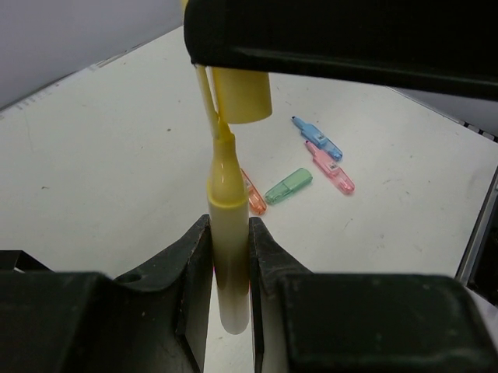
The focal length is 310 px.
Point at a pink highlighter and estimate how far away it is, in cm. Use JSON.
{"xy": [322, 159], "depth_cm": 49.9}
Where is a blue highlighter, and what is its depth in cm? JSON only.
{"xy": [310, 132], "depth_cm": 52.8}
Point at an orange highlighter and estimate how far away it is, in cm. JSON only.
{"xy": [257, 202], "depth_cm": 44.4}
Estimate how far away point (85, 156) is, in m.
0.476
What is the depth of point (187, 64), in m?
0.621
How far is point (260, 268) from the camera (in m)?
0.084
